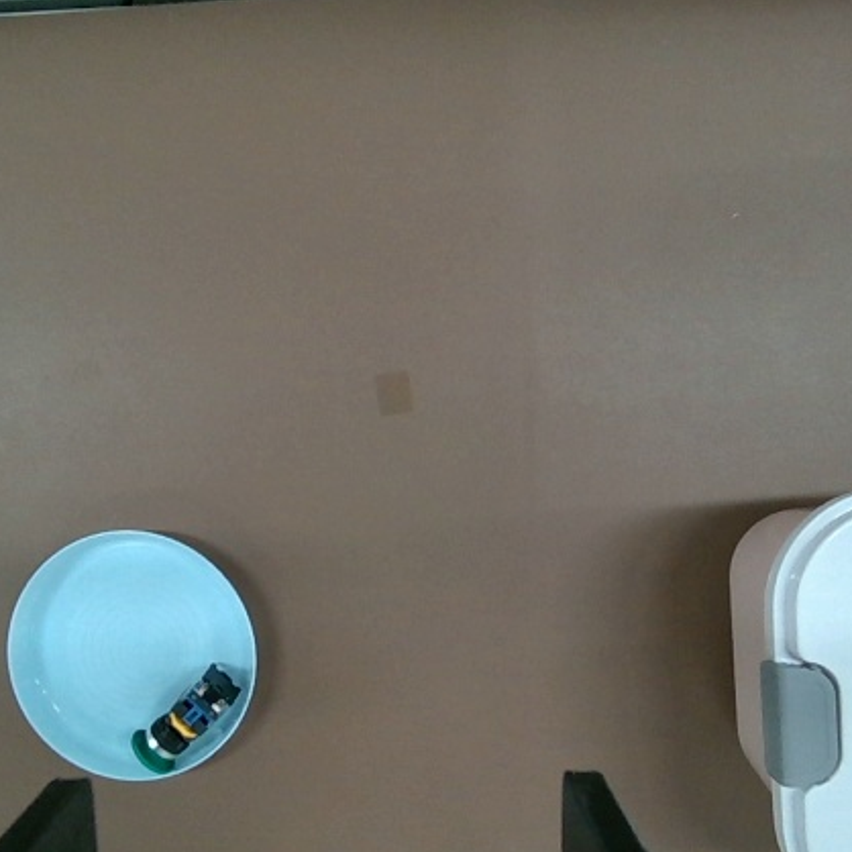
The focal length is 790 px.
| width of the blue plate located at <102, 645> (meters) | 0.18 |
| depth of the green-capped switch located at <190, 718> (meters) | 0.55 |
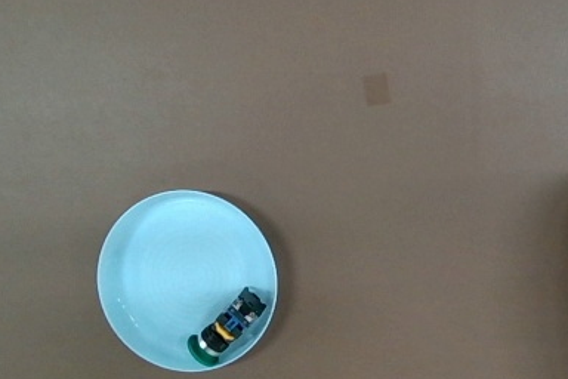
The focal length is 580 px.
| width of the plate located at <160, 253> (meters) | 0.18 |
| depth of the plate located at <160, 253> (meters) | 0.59 |
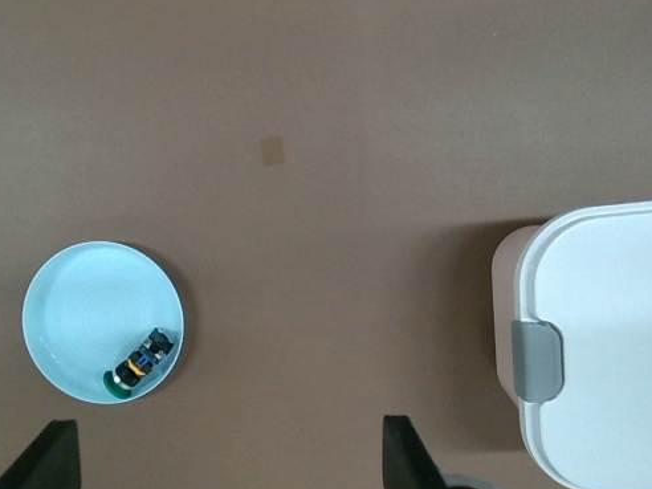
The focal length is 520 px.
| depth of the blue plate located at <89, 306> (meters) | 0.59 |
